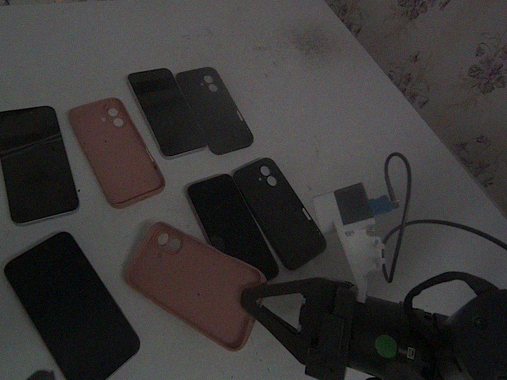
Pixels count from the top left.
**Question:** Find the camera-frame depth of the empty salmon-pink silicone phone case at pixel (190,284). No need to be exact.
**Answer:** 37 centimeters

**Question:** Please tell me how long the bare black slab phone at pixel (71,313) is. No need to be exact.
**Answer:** 15 centimeters

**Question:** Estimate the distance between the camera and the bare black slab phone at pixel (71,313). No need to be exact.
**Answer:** 34 centimeters

